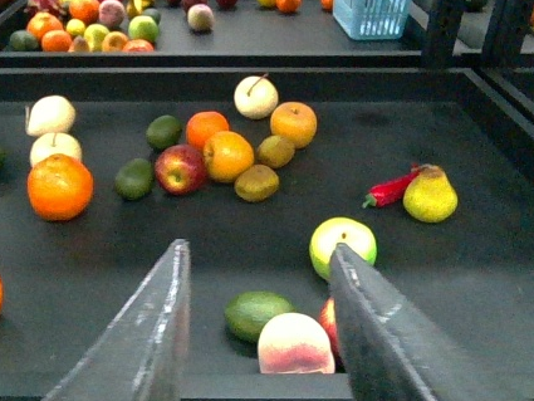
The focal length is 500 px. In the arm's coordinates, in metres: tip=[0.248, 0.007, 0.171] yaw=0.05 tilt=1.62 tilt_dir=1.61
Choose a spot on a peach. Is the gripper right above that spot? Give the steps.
Peach: at (293, 342)
Spot straight below the gripper: below the picture
Offset right in the picture ≈ 0.061 m
Offset up in the picture ≈ 0.274 m
Picture right, in the arm's axes = (cos(yaw), sin(yaw)) = (cos(0.05), sin(0.05)) = (0.999, 0.050)
Picture up, in the arm's axes = (-sin(yaw), cos(yaw)) = (-0.050, 0.999)
Move = offset right × picture right + offset up × picture up = 0.061 × (0.999, 0.050) + 0.274 × (-0.050, 0.999) = (0.047, 0.277) m
Target = tip + move = (0.248, 0.007) + (0.047, 0.277) = (0.295, 0.284) m
Length of the move = √(0.047² + 0.277²) = 0.281 m
Lined up (within 0.02 m)? 0.281 ≥ 0.02, so no
